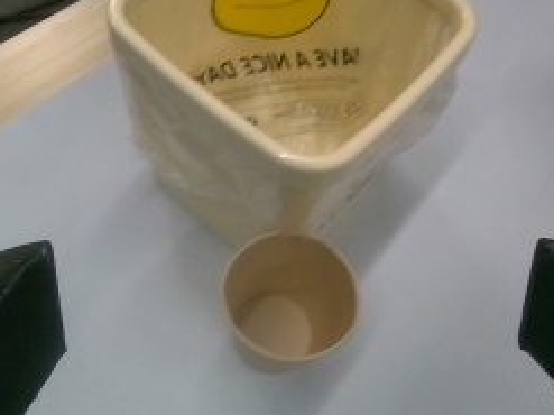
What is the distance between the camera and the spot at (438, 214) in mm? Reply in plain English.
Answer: 383 mm from the camera.
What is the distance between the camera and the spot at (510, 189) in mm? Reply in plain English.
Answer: 405 mm from the camera.
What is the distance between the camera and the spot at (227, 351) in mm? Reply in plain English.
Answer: 309 mm from the camera.
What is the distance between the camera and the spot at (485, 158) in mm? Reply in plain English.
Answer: 417 mm from the camera.
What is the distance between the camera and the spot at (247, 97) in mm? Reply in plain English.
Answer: 380 mm from the camera.
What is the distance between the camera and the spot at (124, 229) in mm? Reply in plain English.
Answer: 341 mm from the camera.
